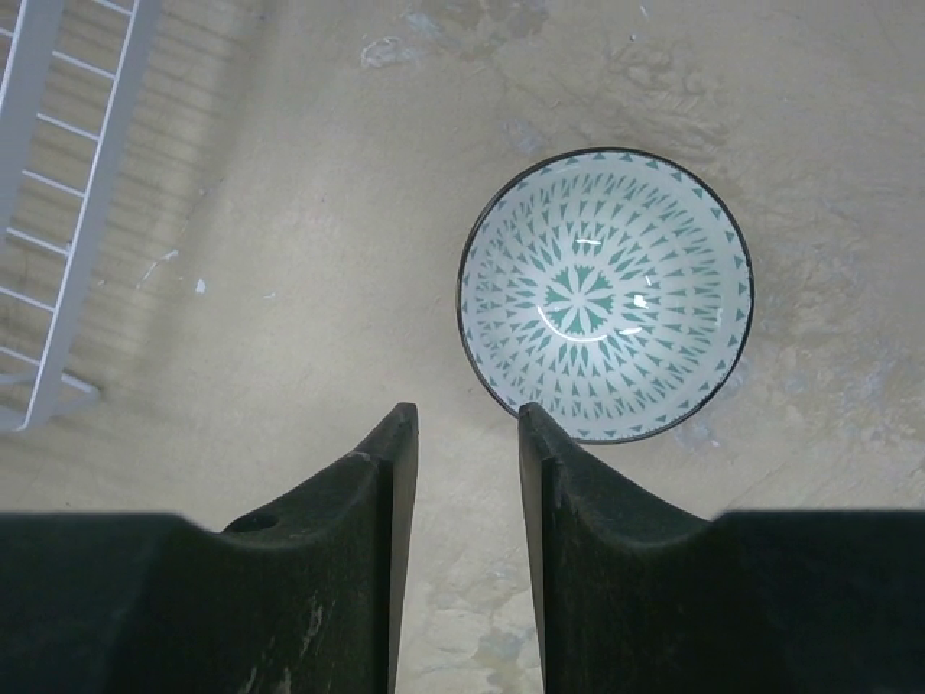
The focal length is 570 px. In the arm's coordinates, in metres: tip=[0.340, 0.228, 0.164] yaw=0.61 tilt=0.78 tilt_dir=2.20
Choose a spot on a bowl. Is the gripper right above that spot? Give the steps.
Bowl: at (604, 289)
Where the gripper would land: (473, 373)
Gap right in the image ≈ 0.061 m
Gap up in the image ≈ 0.032 m
Image right, in the arm's axes = (cos(yaw), sin(yaw)) = (cos(0.61), sin(0.61)) = (0.820, 0.573)
Image up, in the arm's axes = (-sin(yaw), cos(yaw)) = (-0.573, 0.820)
Move = gap right × image right + gap up × image up = 0.061 × (0.820, 0.573) + 0.032 × (-0.573, 0.820) = (0.032, 0.061) m
Target = tip + move = (0.340, 0.228) + (0.032, 0.061) = (0.372, 0.289) m
Distance to move = √(0.032² + 0.061²) = 0.069 m
Lined up (within 0.02 m)? 0.069 ≥ 0.02, so no
